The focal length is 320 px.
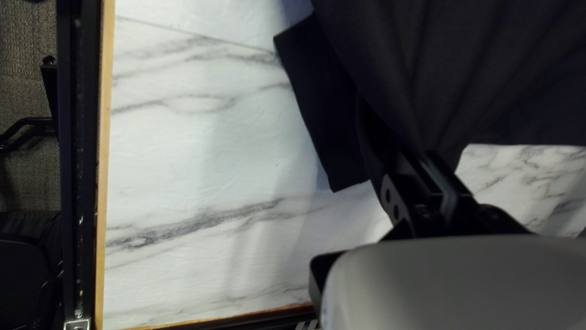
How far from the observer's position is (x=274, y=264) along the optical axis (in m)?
0.34

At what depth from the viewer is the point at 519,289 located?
0.06m

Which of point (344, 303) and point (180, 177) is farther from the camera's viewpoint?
point (180, 177)

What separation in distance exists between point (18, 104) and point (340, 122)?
42.78 inches

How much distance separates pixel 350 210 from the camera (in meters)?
0.34

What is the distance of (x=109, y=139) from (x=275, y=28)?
130mm

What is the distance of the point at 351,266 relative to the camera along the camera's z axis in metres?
0.07

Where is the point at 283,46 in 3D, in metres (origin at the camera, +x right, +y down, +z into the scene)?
(-0.002, -0.081, 0.218)

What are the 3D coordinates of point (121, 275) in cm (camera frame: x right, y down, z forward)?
(-13.9, 9.2, 27.2)

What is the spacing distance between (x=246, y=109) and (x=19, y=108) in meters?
1.05

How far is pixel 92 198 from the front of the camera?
0.23 meters

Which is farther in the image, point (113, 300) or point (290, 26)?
point (113, 300)

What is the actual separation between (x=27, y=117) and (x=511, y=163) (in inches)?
47.63

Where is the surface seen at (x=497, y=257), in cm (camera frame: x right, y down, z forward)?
(4.7, 2.0, 7.2)

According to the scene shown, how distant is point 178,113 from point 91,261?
0.14 m

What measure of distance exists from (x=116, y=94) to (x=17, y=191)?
119.3cm

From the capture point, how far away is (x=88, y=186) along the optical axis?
0.727ft

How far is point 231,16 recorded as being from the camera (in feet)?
0.66

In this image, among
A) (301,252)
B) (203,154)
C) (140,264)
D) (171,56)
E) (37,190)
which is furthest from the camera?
(37,190)

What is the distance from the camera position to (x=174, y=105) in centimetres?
21.4

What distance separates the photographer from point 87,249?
248 mm

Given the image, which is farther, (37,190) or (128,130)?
(37,190)

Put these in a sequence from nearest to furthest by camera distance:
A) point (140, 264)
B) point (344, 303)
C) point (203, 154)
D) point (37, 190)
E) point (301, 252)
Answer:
point (344, 303) → point (203, 154) → point (140, 264) → point (301, 252) → point (37, 190)
